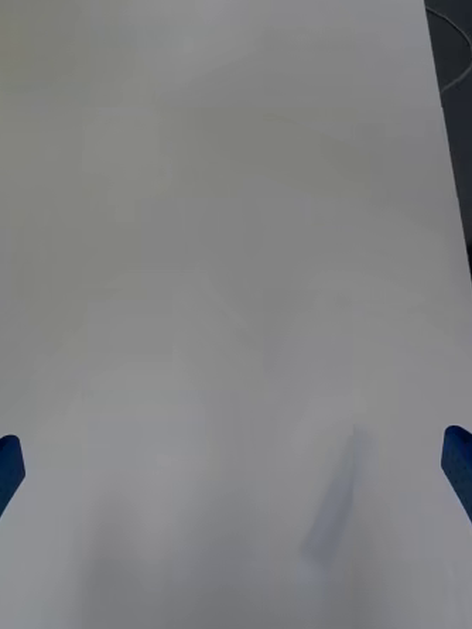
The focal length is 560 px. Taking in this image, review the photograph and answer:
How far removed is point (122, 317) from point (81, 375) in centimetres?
4.7

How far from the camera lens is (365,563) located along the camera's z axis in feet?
1.072

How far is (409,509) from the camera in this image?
1.120 feet

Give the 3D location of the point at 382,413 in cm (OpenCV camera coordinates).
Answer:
(9.5, 6.4, 36.3)

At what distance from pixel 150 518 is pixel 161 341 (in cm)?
10.9

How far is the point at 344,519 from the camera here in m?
0.335

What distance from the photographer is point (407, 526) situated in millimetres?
337

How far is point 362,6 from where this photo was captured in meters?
0.514

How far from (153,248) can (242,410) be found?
5.18 inches

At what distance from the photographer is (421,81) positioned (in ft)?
1.584

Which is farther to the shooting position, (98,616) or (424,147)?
(424,147)

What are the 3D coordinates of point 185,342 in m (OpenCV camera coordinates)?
(-0.033, 0.018, 0.370)

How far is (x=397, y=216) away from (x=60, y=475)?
0.300 meters

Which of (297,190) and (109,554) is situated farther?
(297,190)

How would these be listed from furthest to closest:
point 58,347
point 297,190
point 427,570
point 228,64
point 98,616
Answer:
point 228,64, point 297,190, point 58,347, point 427,570, point 98,616

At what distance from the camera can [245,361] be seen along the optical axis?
14.52 inches

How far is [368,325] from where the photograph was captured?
0.387 meters

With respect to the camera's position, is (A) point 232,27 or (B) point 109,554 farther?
(A) point 232,27

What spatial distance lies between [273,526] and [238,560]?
0.028 meters

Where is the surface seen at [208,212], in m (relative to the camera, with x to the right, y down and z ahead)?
(-0.020, -0.076, 0.411)

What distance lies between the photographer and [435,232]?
423mm

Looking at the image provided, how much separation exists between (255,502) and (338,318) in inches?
5.31

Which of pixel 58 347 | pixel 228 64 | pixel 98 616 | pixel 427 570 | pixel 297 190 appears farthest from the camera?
pixel 228 64
